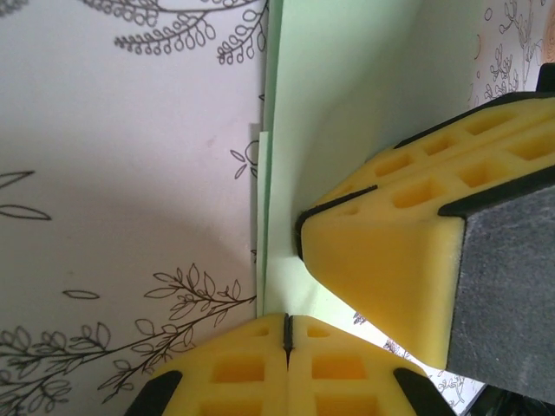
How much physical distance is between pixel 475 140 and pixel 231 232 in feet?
0.20

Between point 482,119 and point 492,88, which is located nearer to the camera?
point 482,119

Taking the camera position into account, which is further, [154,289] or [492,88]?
[492,88]

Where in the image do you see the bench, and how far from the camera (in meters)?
[131,173], 0.060 meters

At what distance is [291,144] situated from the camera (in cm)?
8.1

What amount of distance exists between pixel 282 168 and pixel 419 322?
0.146 feet

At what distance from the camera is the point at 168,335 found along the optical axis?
2.85 inches

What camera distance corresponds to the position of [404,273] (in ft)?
0.21

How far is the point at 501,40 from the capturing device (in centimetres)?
14.3

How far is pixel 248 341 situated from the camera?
7.5 cm

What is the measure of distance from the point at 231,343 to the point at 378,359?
3.1cm

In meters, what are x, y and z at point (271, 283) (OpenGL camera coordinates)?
(-0.002, -0.020, -0.088)

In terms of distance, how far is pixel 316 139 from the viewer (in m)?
0.09

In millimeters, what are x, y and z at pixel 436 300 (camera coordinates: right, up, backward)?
(29, -17, -63)

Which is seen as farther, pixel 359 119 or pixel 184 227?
pixel 359 119

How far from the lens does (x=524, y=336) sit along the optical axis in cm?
6.2

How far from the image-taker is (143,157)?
0.06 metres

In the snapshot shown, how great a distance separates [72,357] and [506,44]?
19.0 centimetres
